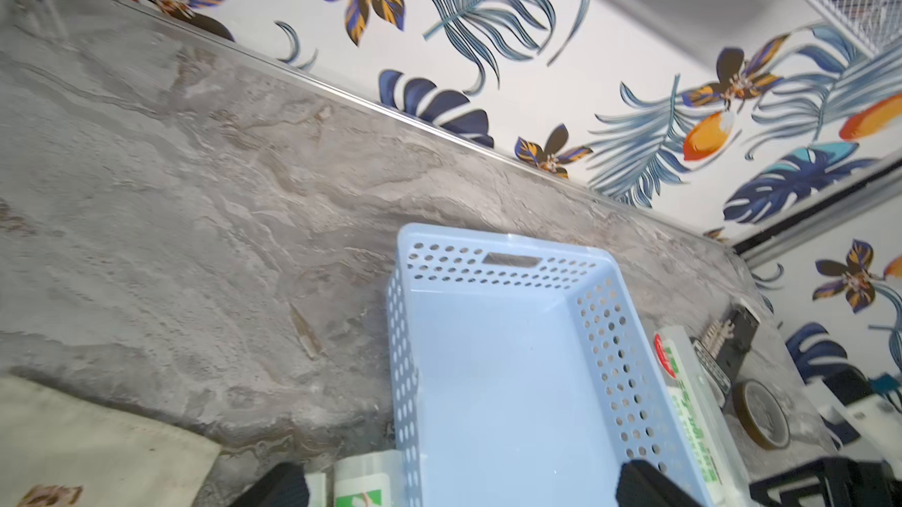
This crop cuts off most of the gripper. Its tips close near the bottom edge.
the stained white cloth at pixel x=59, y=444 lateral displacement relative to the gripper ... Left by 23 centimeters.
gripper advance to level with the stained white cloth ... 8 centimeters.
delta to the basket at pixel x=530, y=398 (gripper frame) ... Right by 7 centimeters, down by 17 centimeters, forward by 21 centimeters.
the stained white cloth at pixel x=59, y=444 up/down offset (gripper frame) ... Down by 8 centimeters.
